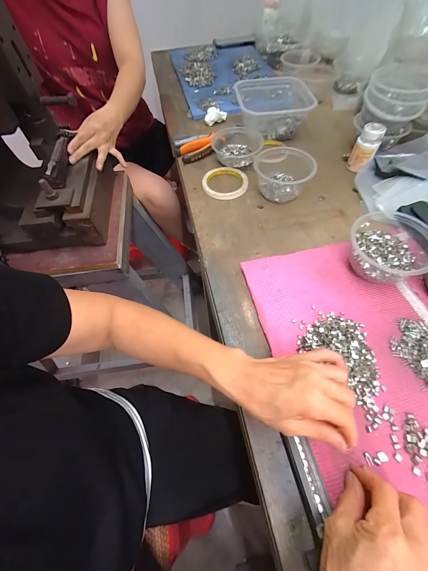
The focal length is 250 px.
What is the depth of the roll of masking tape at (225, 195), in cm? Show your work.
Opposite edges: (201, 183), (248, 183)
True size ≈ 10.2 cm
Size in the image = 248 − 201 = 47 px
Depth = focal length × true size / size in the image = 250 × 10.2 / 47 = 54.3 cm
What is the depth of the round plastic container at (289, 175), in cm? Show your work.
Opposite edges: (253, 168), (317, 168)
True size ≈ 13.1 cm
Size in the image = 317 − 253 = 64 px
Depth = focal length × true size / size in the image = 250 × 13.1 / 64 = 51.2 cm
